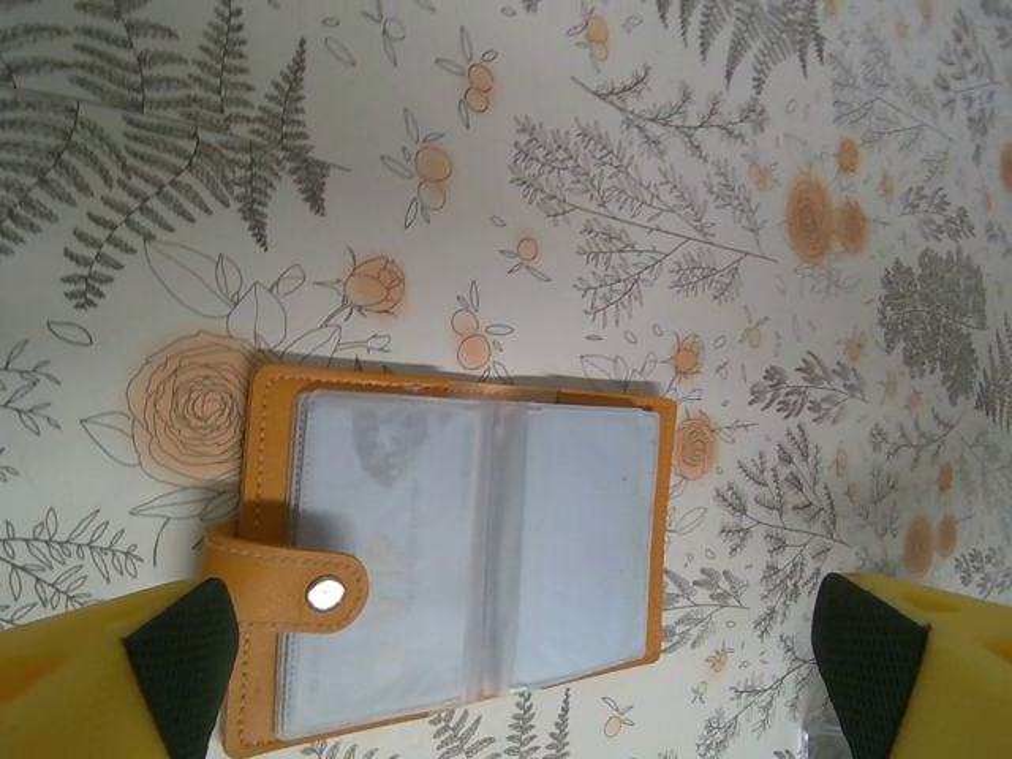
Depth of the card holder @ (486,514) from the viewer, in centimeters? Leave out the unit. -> 19.5
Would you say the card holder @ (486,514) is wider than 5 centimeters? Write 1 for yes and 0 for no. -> 1
